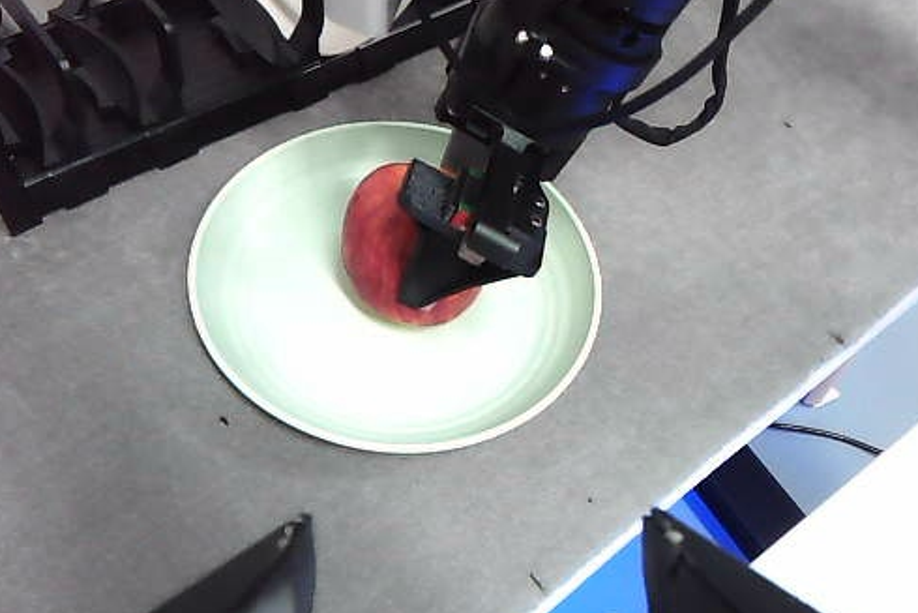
Relative to the camera, the plate near (x=336, y=387) sits at a depth of 40 cm.
Right now, the apple near (x=383, y=246) is 26 cm from the gripper tips.
The plate near (x=336, y=387) is positioned to the gripper's left.
